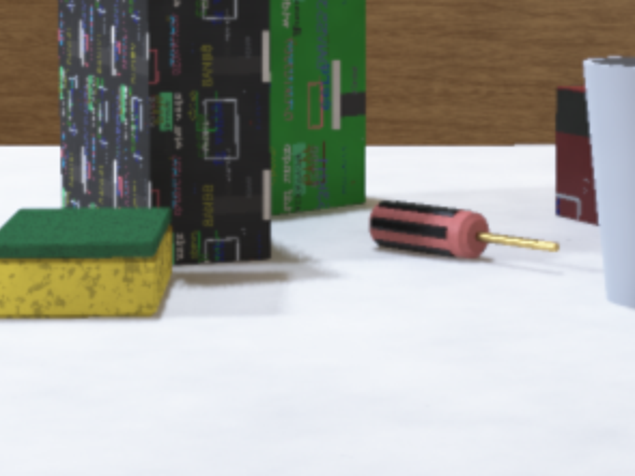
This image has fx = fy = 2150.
Which one is farther, camera-wise: the sponge at pixel 78,263 or the screwdriver at pixel 440,231?
The screwdriver
Please give distance of the screwdriver at pixel 440,231 from the surface at 113,44. Measure in inches.
Around 7.0 inches
The surface at 263,61 — depth? Measure in inches.
Around 38.4 inches
What's the distance from my viewpoint to the surface at 289,194? Measure in inches.
Around 44.8 inches
Depth to the surface at 108,203, please. Measure in inches.
Around 40.9 inches
How far is the surface at 113,44 from me, looking through this camera? Measure in inches.
Around 40.0 inches
Distance of the surface at 222,248 from the lens? Measure in inches.
Around 38.6 inches
